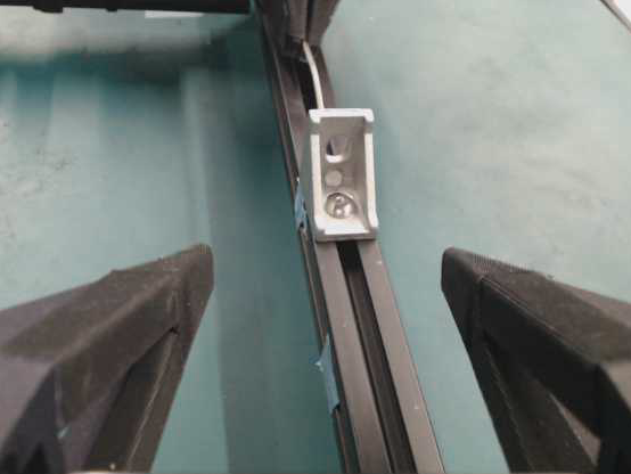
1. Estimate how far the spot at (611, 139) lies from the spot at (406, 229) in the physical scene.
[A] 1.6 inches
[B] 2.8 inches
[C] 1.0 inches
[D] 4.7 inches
D
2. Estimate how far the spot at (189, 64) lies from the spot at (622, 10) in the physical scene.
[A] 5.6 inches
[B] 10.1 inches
B
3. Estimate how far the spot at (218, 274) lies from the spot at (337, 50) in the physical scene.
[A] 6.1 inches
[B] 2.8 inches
A
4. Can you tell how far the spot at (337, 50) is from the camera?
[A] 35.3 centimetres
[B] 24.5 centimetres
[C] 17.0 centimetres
A
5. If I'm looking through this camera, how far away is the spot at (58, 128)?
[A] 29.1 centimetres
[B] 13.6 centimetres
A
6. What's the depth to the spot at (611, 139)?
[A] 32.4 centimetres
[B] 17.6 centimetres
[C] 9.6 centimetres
A
